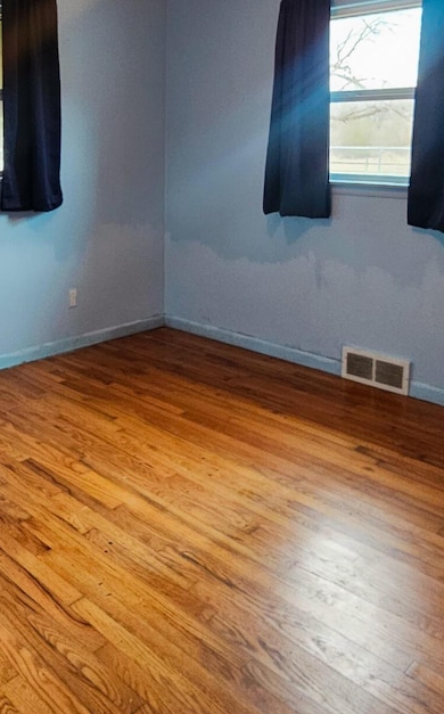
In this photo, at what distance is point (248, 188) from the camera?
15.5ft

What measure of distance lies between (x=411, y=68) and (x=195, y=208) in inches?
68.7

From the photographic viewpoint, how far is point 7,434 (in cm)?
335

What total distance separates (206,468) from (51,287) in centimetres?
206

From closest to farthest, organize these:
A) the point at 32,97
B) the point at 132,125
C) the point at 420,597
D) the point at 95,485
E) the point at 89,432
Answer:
1. the point at 420,597
2. the point at 95,485
3. the point at 89,432
4. the point at 32,97
5. the point at 132,125

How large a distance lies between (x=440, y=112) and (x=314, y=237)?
1.01m

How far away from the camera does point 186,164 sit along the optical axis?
5.08 m

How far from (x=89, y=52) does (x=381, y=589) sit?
3.80 meters

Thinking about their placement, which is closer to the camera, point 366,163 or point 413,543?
point 413,543

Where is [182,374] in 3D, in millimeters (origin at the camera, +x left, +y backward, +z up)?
(253, -4351, -115)

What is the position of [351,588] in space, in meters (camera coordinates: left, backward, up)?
(-0.43, -2.25, -0.77)

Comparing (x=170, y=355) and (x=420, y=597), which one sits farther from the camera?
(x=170, y=355)

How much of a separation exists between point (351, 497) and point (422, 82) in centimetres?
218

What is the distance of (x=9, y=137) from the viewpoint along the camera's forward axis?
4.03m

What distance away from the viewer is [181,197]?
5.15 meters

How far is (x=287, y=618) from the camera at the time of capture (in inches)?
81.5

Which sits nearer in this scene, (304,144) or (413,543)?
(413,543)

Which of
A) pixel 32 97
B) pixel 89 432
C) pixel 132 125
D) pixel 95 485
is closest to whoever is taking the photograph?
pixel 95 485

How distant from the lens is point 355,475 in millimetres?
3081

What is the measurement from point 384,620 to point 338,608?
0.46 ft

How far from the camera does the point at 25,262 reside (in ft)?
14.2

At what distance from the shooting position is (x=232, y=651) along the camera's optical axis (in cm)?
192

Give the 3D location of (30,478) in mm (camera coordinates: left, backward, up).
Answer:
(839, -2899, -534)
